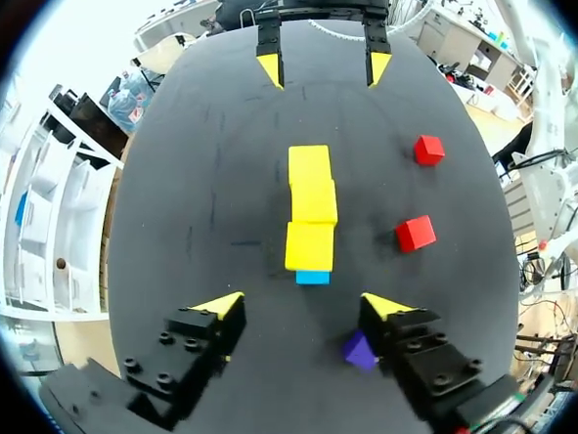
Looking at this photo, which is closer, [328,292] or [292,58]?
[328,292]

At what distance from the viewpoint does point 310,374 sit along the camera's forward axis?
176 mm

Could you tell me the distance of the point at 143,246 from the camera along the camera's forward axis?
0.786ft

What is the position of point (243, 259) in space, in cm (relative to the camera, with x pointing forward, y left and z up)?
(22.2, 5.1, -4.7)

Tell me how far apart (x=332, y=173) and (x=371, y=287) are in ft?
0.461

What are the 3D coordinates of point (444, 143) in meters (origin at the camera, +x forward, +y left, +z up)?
(0.241, -0.243, 0.119)

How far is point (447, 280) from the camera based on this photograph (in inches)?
7.38

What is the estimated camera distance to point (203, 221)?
0.240m

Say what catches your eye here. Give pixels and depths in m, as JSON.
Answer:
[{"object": "purple cube", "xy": [360, 350], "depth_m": 0.155}]

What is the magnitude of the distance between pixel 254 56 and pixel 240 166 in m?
0.300

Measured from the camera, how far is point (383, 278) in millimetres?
200

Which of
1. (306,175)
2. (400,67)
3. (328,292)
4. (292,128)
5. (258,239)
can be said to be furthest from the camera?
(400,67)

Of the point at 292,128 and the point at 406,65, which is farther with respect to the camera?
the point at 406,65

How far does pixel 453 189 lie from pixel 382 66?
0.633 ft

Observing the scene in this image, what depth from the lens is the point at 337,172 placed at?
241 mm

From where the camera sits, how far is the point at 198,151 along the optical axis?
27.4 cm

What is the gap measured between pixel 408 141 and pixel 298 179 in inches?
8.27

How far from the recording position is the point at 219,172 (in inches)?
10.16
